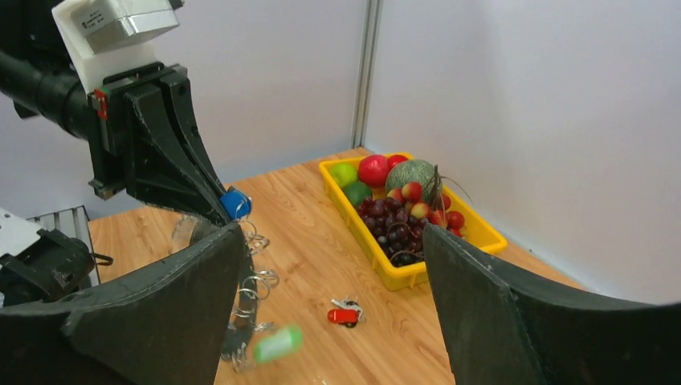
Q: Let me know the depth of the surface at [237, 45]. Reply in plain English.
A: The surface at [237, 45] sits 742 mm from the camera.
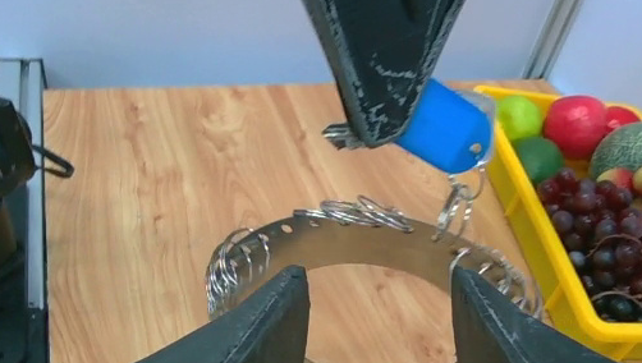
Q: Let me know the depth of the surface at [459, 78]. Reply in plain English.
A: The surface at [459, 78] sits 875 mm from the camera.
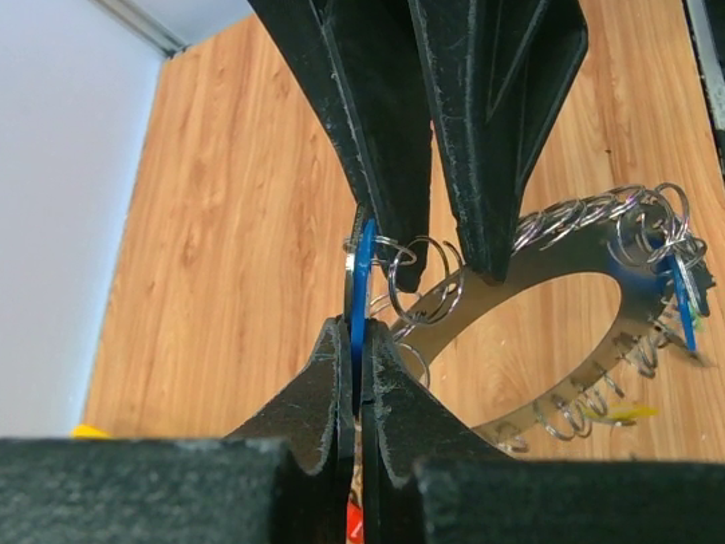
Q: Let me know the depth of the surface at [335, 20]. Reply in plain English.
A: The surface at [335, 20] sits 138 mm from the camera.
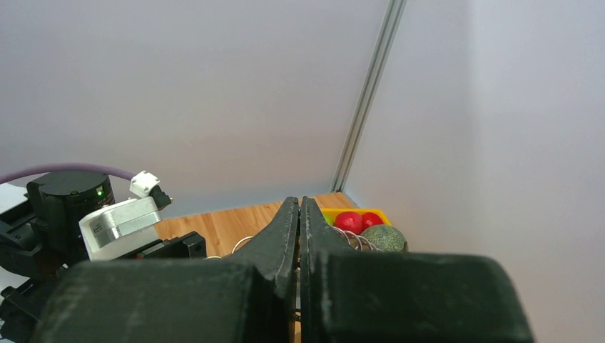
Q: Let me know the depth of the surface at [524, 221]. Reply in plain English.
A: The surface at [524, 221] sits 595 mm from the camera.
